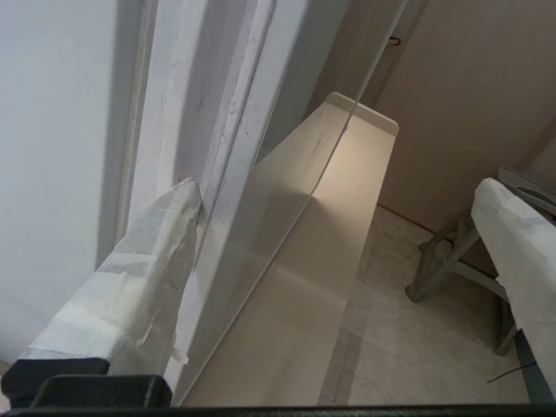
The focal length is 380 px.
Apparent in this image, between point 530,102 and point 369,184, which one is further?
point 530,102

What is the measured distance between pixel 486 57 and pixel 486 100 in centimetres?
19.3

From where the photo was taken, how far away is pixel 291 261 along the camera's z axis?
1.422 ft

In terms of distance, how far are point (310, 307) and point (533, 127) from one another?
68.74 inches

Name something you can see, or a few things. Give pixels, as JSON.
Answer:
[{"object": "door", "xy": [261, 151]}]

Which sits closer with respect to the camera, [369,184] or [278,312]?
[278,312]

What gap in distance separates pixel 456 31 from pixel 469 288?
133.8cm

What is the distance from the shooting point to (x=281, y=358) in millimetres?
332

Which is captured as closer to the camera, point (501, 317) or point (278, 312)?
point (278, 312)

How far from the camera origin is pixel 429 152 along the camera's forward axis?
6.235 ft

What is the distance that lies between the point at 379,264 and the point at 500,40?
1.165 m

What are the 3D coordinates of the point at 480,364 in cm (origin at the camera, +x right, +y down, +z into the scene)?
(93.9, 72.5, 165.6)

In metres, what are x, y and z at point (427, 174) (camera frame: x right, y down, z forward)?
(0.794, -0.183, 1.936)

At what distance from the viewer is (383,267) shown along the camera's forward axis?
6.338ft

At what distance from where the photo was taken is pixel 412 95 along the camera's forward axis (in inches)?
70.28

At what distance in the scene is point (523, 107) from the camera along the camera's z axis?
1617 millimetres

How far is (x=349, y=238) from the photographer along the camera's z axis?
1.676ft

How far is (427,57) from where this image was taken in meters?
1.654
